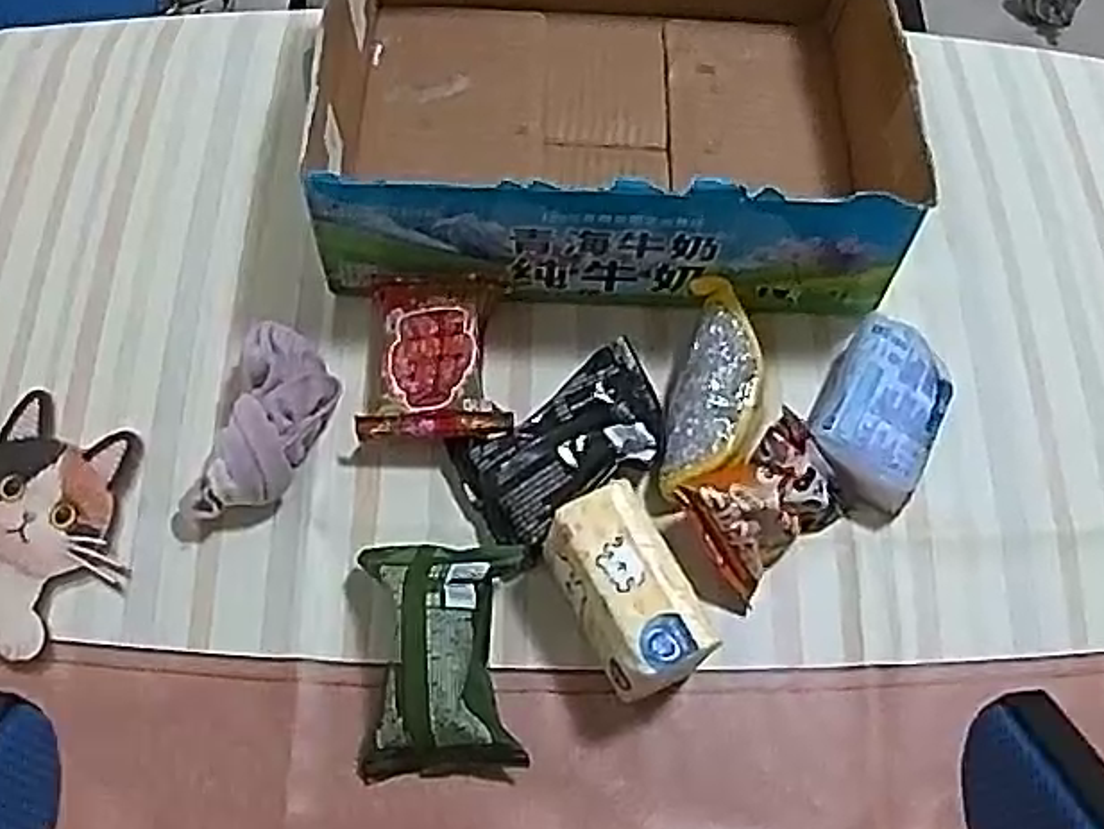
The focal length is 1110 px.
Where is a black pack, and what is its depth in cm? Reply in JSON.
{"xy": [566, 437], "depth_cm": 58.5}
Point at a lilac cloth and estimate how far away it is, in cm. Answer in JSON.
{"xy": [265, 428], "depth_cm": 59.1}
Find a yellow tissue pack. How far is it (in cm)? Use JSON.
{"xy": [632, 589], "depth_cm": 51.4}
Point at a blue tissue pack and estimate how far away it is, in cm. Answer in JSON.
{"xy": [888, 407], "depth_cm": 58.0}
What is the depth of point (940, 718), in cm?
52.6
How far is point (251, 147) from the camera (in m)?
0.700
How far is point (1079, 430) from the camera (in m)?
0.606
